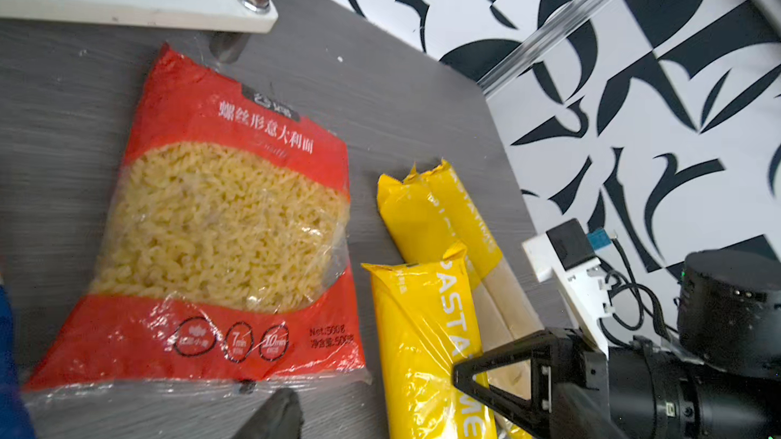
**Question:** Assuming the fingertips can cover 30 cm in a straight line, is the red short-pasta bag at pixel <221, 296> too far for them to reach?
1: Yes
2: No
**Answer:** 2

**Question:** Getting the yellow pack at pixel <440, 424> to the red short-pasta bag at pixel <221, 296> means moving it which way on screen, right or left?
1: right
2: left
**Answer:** 2

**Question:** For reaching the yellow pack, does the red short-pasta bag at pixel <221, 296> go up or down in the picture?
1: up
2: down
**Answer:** 2

